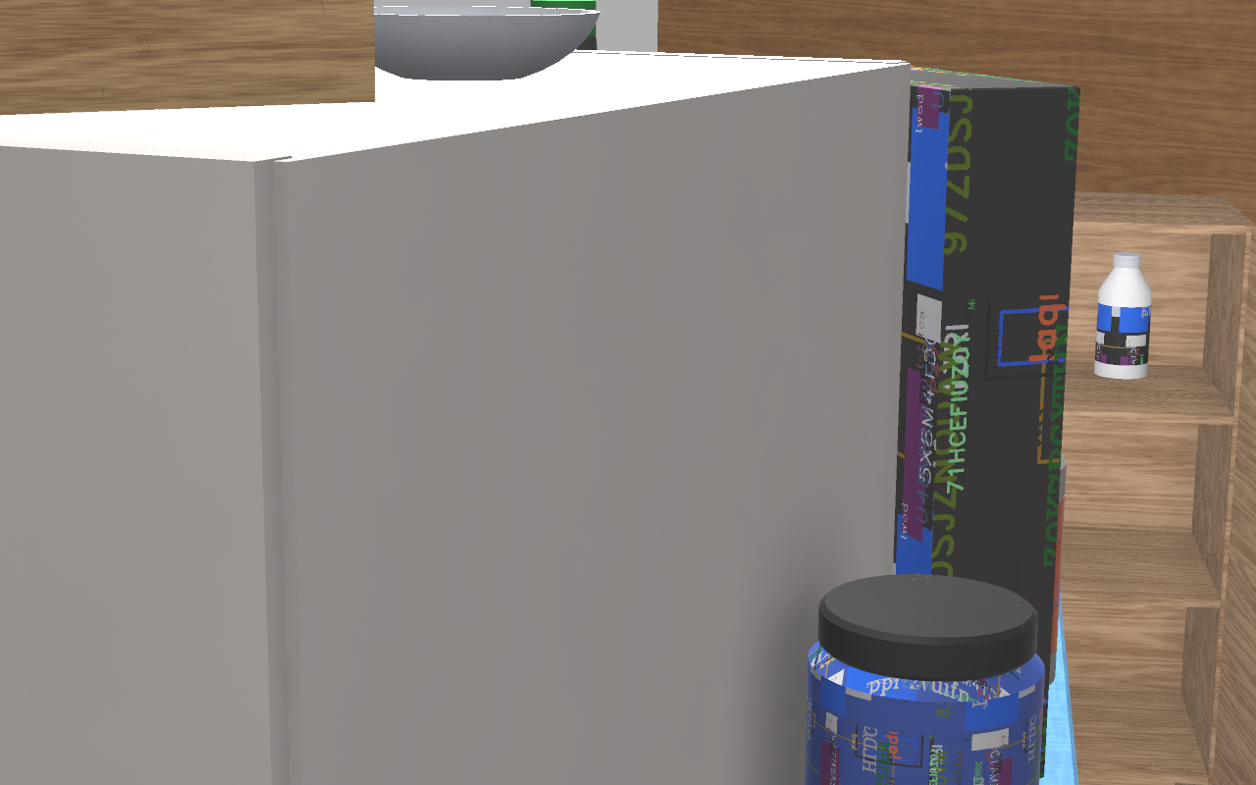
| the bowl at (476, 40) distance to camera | 25.5 inches |
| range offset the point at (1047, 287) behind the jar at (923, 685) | 5.8 inches |
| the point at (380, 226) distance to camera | 18.2 inches |
